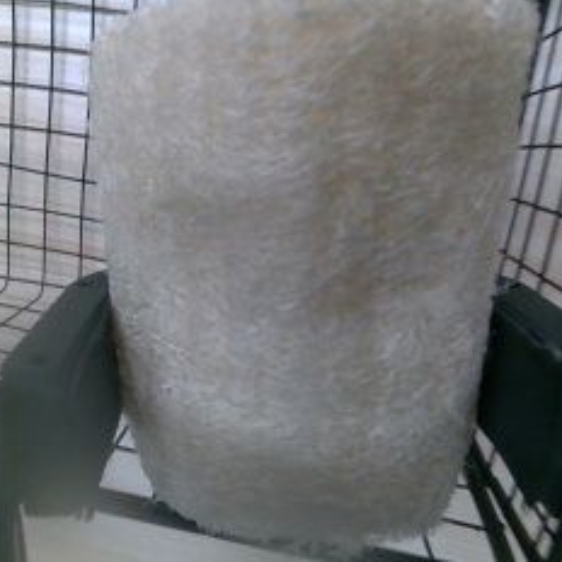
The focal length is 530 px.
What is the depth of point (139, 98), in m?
0.062
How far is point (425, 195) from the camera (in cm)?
6.0
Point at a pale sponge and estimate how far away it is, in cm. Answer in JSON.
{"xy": [306, 100], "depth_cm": 5.5}
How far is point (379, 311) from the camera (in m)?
0.065
